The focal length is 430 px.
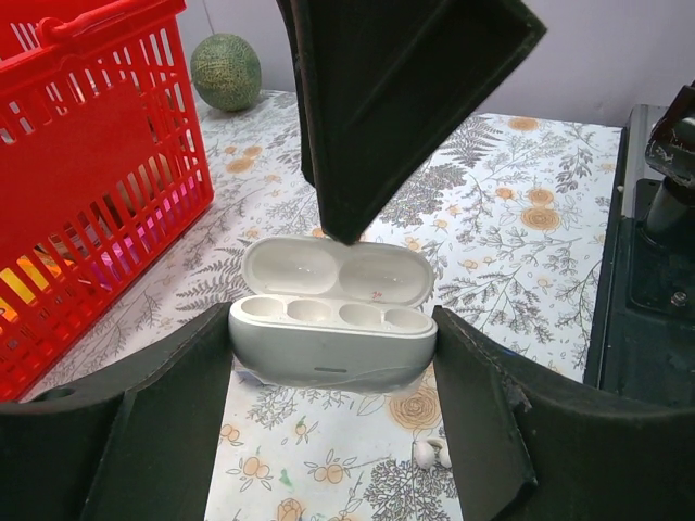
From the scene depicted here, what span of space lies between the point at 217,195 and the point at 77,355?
0.26m

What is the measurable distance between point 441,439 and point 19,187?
36.2 cm

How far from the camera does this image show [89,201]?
37.6 centimetres

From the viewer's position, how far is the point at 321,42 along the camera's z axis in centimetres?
11.1

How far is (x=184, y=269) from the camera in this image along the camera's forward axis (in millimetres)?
467

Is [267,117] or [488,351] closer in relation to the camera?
[488,351]

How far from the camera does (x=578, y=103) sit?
0.62 m

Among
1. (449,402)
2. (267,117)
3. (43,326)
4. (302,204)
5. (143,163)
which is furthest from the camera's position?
(267,117)

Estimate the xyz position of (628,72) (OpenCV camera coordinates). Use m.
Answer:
(0.390, -0.259, 0.567)

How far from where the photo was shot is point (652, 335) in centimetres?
34.3

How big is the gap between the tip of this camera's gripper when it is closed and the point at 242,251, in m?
0.35

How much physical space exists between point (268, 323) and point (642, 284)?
37.9 cm

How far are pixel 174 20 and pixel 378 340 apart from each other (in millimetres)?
403

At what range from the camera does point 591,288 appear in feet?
1.26

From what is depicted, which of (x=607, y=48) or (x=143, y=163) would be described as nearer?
(x=143, y=163)

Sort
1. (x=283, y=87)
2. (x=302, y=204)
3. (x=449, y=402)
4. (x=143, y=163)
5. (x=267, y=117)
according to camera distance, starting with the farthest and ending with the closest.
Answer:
1. (x=283, y=87)
2. (x=267, y=117)
3. (x=302, y=204)
4. (x=143, y=163)
5. (x=449, y=402)

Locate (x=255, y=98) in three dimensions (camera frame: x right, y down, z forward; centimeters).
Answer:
(-15.5, -30.9, 79.0)

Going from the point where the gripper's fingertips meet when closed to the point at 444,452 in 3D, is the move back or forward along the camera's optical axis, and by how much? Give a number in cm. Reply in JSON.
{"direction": "forward", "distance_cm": 14.0}

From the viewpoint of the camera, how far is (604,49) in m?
0.56

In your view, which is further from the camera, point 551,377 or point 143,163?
point 143,163

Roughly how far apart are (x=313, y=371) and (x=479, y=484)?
0.177 feet

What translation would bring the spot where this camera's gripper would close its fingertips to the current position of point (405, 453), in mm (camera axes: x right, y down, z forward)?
(48, 115, 149)

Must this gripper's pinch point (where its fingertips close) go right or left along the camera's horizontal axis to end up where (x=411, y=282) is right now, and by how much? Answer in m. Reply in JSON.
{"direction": "right", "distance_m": 0.026}

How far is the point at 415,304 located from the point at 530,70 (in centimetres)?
61.2

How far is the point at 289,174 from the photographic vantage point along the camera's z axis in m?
0.58

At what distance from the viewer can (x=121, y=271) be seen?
431 millimetres

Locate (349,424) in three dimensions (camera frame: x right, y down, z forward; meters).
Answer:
(0.008, 0.120, 0.318)
